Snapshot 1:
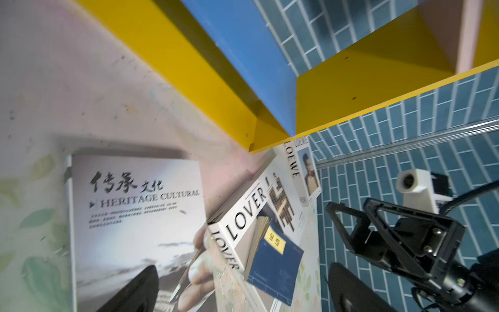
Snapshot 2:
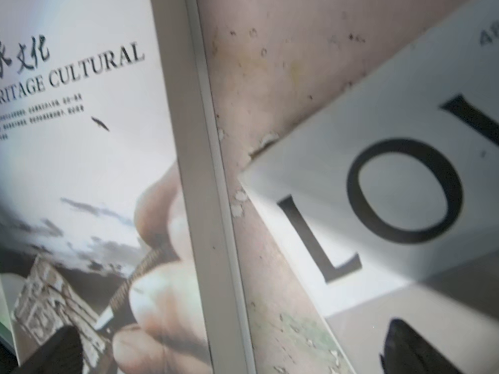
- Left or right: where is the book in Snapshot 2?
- left
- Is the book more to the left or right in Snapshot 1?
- left
